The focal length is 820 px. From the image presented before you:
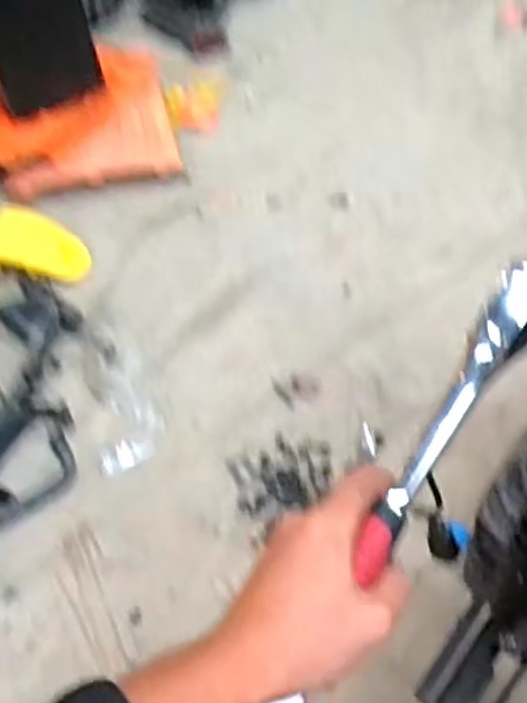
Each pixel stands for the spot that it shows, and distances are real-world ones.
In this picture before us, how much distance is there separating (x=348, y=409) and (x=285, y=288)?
222 millimetres

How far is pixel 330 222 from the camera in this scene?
4.134ft

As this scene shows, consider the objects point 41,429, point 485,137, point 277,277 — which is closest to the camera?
point 41,429

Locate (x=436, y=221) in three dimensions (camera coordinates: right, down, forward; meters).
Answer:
(0.260, -0.192, 1.247)

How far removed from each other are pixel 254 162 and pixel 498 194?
0.384m

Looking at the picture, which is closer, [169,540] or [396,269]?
[169,540]

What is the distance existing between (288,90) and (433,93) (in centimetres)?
24.5

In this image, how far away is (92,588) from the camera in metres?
0.914

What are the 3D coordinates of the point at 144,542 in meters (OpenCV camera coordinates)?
(-0.139, 0.225, 0.954)

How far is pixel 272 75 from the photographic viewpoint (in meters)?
1.491

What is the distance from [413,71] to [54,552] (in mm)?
1001

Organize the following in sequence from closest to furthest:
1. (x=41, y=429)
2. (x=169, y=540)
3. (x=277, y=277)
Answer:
(x=169, y=540), (x=41, y=429), (x=277, y=277)

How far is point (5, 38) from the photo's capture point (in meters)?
1.262

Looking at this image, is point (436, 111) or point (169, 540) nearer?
point (169, 540)

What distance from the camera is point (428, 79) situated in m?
1.438

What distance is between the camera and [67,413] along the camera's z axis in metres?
1.050

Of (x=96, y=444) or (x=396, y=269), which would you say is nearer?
(x=96, y=444)

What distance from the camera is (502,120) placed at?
1361 mm

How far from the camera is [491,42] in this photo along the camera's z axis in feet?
4.874

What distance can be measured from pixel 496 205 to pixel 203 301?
469mm

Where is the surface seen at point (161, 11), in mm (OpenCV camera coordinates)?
(-179, -609, 1608)

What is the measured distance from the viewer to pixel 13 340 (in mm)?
1125

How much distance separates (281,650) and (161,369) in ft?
2.532
